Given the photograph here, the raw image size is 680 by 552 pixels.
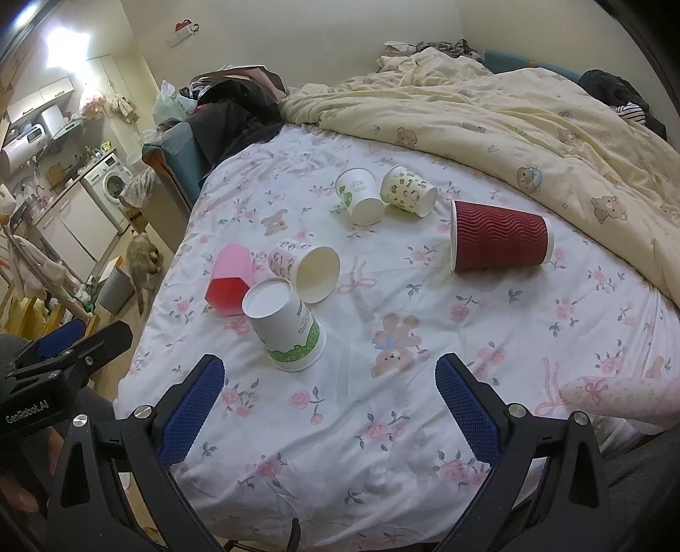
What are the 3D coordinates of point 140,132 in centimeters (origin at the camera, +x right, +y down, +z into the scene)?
(-230.3, -183.0, 217.0)

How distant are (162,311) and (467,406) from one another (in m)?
0.425

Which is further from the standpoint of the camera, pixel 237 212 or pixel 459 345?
pixel 237 212

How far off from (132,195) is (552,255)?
3.881ft

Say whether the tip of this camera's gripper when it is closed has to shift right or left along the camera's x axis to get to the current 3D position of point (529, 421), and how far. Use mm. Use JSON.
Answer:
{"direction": "right", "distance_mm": 64}

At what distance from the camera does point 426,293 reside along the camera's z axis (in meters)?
0.292

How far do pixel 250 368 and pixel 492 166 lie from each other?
49.2 centimetres

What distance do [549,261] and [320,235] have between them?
341 millimetres

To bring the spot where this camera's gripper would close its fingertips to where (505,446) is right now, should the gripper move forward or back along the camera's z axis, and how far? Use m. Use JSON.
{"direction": "back", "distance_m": 0.078}

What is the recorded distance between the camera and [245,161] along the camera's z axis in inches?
26.60

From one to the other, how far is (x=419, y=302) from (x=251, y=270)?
0.748 ft

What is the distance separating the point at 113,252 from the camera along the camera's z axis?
193.8cm

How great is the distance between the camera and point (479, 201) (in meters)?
0.354

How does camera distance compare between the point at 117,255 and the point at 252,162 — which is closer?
the point at 252,162

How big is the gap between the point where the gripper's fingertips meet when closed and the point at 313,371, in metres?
0.149

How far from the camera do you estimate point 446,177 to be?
0.409 metres

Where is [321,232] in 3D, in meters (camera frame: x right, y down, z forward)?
(-0.012, -0.080, 0.411)

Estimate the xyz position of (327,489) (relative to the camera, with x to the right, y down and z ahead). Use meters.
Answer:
(-0.002, 0.176, 0.171)

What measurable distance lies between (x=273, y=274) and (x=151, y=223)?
0.906 m

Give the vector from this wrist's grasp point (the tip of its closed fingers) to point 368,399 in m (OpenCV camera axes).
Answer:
(0.035, 0.072, 0.095)

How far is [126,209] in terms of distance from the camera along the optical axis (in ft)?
2.811

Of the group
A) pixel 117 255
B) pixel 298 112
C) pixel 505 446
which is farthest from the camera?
pixel 117 255

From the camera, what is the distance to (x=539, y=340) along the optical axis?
0.201 meters

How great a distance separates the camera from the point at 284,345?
245mm

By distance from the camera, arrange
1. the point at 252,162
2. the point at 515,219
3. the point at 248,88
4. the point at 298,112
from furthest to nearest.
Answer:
the point at 248,88 → the point at 298,112 → the point at 252,162 → the point at 515,219

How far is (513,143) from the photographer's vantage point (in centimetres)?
33.9
